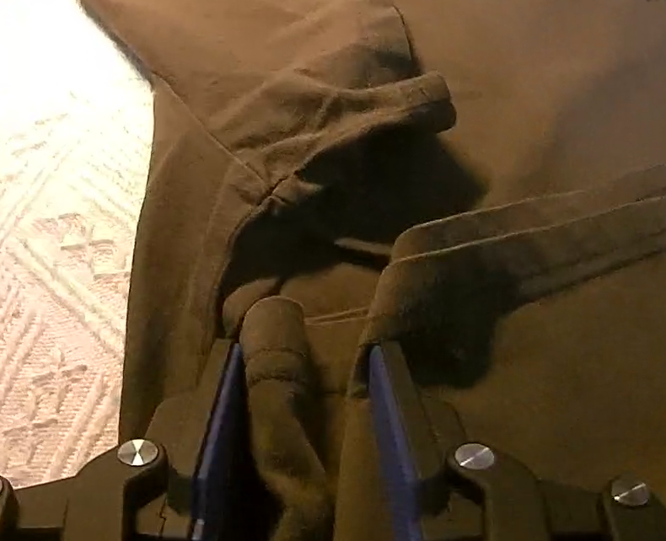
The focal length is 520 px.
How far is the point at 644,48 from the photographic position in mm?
220

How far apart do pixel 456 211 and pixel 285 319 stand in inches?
2.57

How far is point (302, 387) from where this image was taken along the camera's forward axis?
0.116m

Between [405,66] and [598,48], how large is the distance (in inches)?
4.50

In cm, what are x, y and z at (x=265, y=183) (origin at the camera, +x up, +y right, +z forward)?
(2.4, -1.9, 14.2)

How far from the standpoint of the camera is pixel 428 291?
12.3 centimetres

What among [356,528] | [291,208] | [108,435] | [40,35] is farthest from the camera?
[40,35]

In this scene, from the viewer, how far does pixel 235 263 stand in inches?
5.26

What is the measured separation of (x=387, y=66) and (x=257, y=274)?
0.093 m

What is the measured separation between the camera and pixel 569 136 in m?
0.178

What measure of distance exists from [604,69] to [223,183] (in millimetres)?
183

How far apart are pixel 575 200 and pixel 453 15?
0.119 meters

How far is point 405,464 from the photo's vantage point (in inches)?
3.05

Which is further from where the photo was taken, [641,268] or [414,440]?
[641,268]

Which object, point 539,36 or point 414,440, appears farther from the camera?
point 539,36

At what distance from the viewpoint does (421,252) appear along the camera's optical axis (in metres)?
0.125

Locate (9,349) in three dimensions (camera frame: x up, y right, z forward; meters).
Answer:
(-0.025, -0.094, 0.129)

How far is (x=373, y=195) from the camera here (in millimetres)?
154

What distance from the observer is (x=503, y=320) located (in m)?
0.135

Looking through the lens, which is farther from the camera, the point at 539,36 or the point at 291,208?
the point at 539,36

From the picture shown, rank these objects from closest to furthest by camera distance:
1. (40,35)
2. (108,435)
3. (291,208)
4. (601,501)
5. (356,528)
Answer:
(601,501) → (356,528) → (108,435) → (291,208) → (40,35)

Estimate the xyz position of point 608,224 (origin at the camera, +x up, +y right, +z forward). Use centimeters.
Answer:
(1.3, 8.9, 15.1)
